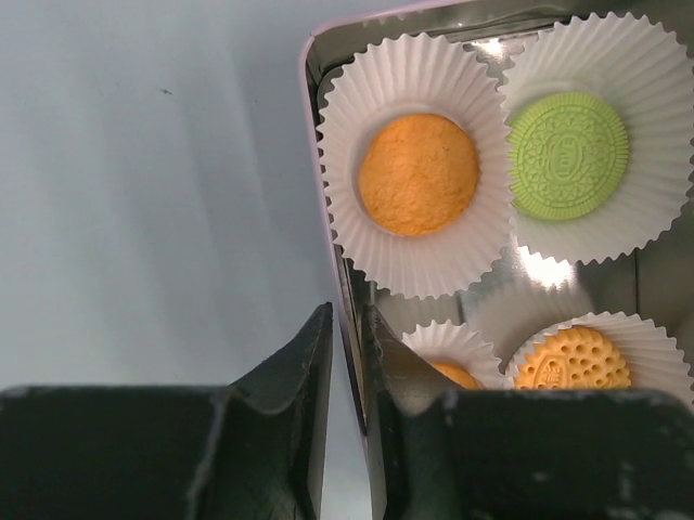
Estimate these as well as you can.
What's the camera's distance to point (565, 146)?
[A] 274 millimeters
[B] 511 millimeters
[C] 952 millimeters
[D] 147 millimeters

D

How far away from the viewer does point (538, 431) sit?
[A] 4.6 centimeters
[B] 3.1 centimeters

B

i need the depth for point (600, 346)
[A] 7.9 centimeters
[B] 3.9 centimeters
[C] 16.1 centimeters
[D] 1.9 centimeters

C

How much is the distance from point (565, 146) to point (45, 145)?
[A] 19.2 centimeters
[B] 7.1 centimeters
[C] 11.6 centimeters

A

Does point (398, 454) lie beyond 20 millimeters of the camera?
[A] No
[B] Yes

B

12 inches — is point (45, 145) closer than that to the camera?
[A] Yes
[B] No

A

